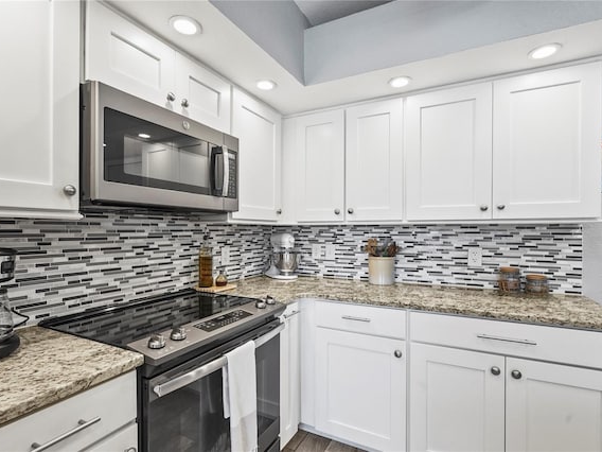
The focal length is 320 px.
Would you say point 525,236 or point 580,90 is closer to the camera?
point 580,90

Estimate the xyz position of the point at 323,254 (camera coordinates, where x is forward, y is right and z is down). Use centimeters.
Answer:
(254, 18, 23)

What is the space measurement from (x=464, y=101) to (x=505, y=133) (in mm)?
293

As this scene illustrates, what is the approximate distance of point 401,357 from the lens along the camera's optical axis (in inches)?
65.3

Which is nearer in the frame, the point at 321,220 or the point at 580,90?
the point at 580,90

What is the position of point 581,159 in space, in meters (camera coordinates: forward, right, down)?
(1.58, 1.42, -0.33)

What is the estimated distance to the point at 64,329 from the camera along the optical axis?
1207mm

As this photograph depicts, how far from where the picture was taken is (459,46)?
1.54m

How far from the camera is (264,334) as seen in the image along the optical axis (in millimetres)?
1497

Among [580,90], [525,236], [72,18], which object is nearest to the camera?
[72,18]

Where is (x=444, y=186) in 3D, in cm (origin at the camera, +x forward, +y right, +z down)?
(189, 86, -24)

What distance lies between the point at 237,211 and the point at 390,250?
3.49 ft

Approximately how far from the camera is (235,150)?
182 cm

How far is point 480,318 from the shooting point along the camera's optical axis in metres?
1.51

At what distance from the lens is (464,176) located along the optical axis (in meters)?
1.84

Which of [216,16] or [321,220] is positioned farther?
[321,220]

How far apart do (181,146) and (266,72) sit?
2.22 ft

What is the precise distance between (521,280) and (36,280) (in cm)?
249

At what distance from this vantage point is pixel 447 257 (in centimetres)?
213

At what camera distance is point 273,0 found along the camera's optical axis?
1.66 m

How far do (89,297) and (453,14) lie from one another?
2.18 m

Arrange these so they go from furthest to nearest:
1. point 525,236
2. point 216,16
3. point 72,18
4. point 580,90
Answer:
point 525,236, point 580,90, point 216,16, point 72,18

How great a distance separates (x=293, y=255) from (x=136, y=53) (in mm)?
1565
